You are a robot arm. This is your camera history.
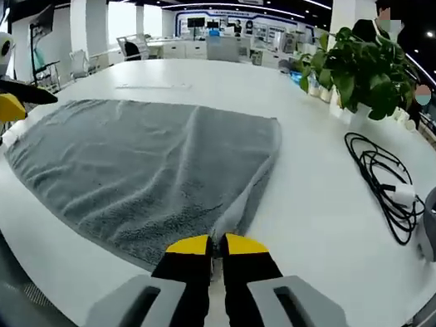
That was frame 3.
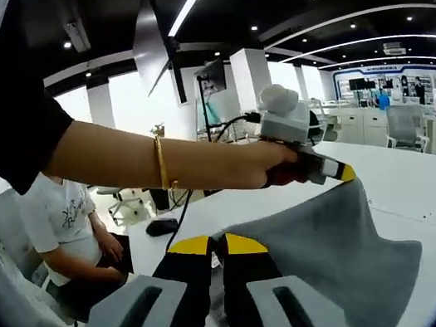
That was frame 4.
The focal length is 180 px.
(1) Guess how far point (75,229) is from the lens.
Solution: Somewhere near 48 centimetres.
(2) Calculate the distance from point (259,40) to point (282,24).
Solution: Roughly 103 centimetres.
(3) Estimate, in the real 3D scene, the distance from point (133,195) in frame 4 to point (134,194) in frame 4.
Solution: I'd say 5 centimetres.
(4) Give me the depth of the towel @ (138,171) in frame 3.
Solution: It's roughly 23 centimetres from the lens.
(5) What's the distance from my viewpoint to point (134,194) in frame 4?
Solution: The camera is 276 centimetres from point (134,194) in frame 4.
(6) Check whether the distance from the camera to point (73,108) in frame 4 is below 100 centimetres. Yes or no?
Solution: no
